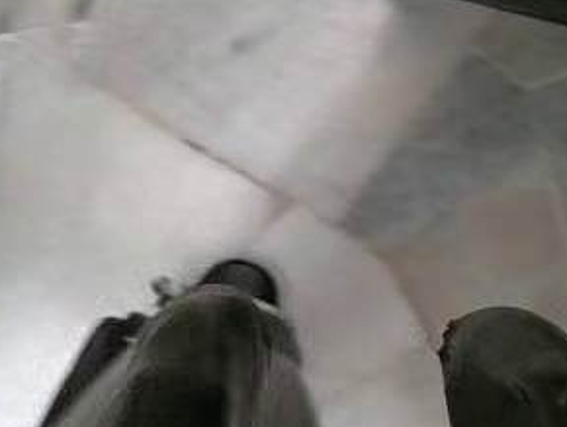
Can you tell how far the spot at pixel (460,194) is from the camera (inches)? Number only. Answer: 24.5
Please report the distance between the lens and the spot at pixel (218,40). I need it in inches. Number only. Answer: 24.1
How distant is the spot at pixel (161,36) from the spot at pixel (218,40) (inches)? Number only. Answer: 1.7
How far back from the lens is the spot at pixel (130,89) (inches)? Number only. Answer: 24.1
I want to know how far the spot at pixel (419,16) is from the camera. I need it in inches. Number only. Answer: 24.3
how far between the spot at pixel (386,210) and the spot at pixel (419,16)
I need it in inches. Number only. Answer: 5.9
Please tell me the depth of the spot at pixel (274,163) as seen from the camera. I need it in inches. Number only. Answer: 24.3
